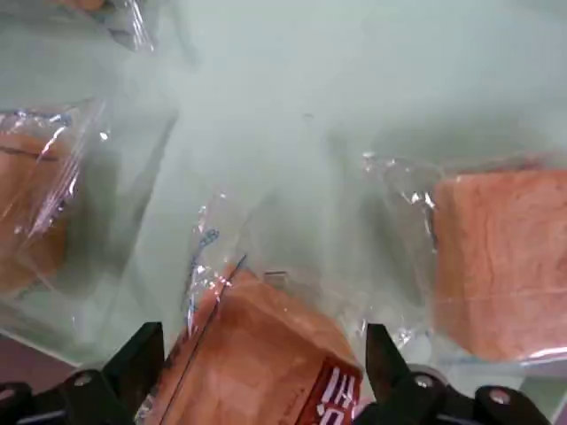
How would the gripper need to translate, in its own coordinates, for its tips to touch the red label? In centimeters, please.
Right: 2.7 centimetres, down: 0.7 centimetres and back: 3.6 centimetres.

